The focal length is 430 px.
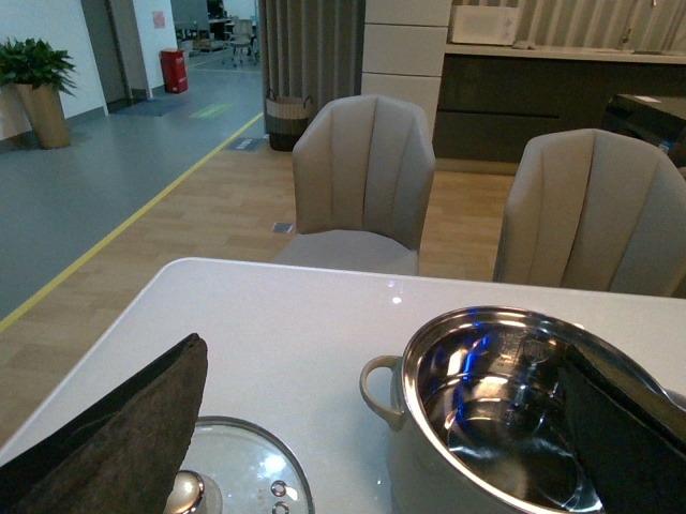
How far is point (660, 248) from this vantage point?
108.3cm

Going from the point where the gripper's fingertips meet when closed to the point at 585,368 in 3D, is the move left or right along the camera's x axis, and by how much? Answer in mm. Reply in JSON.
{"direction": "right", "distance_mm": 43}

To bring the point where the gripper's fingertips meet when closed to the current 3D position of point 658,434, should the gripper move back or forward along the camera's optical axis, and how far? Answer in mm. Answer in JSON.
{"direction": "back", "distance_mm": 30}

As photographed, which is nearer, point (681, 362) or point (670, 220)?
point (681, 362)

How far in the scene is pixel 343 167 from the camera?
1.504 meters

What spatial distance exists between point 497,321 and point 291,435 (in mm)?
272

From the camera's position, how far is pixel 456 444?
438 mm

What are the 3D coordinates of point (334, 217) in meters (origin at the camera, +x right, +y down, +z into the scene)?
(-0.026, -0.168, 1.594)

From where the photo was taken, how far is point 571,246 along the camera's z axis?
3.874 feet

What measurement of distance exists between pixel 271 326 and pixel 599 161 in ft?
3.120

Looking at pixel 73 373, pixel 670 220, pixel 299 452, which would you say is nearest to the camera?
pixel 299 452

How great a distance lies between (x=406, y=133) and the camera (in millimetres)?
1380

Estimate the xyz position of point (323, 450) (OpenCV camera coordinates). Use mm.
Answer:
(-21, 214, 487)

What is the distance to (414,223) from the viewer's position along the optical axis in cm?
142.9

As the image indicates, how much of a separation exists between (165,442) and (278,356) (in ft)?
1.800

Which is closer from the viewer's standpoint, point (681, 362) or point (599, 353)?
point (599, 353)

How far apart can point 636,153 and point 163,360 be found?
1.293 meters

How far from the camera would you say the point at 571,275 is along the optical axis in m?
1.222

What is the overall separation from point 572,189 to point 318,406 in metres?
0.925

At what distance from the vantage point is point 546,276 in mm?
1203

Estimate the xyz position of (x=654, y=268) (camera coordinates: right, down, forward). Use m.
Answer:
(0.821, 0.013, 1.113)

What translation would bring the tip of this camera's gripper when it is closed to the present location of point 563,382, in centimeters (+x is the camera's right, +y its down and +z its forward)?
(4.3, 0.7, -0.2)

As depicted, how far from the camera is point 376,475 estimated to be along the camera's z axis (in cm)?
46.0

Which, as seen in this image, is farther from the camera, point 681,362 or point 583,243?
point 583,243

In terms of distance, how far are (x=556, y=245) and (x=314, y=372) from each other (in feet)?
2.849

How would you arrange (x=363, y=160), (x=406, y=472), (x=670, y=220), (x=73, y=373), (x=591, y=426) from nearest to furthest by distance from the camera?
(x=591, y=426)
(x=406, y=472)
(x=73, y=373)
(x=670, y=220)
(x=363, y=160)

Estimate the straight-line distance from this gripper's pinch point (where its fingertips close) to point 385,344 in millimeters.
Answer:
557
